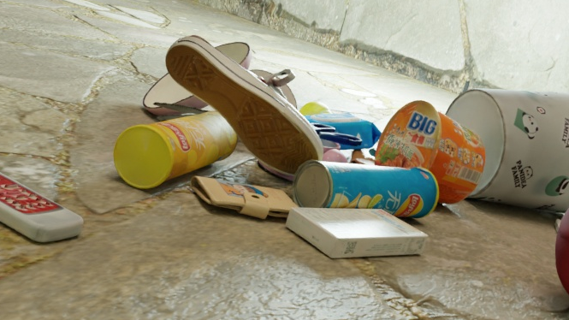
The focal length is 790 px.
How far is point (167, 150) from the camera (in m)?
0.923
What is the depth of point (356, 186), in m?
0.983
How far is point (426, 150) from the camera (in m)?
1.146
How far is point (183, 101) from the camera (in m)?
1.232
